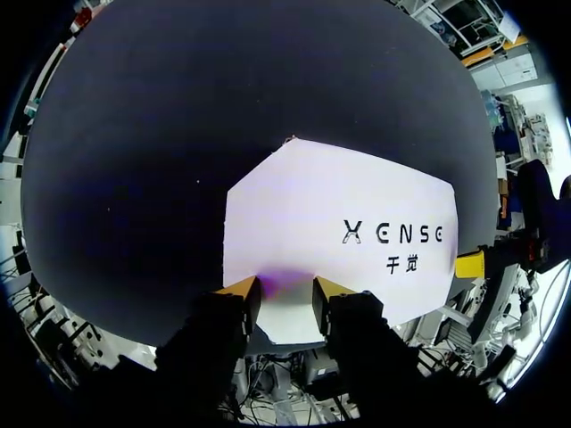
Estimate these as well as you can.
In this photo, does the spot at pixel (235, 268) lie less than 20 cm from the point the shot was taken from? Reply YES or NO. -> YES
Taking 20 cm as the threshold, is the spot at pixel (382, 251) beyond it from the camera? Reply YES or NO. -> NO
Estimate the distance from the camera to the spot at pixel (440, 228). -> around 13.4 cm
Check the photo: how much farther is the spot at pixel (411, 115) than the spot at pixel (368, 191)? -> around 6.6 cm
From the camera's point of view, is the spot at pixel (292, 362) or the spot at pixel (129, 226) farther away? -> the spot at pixel (292, 362)
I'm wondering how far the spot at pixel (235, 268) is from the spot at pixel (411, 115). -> around 26.0 cm
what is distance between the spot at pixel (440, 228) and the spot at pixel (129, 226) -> around 28.5 cm
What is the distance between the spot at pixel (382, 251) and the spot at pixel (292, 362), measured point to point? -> around 112.0 cm
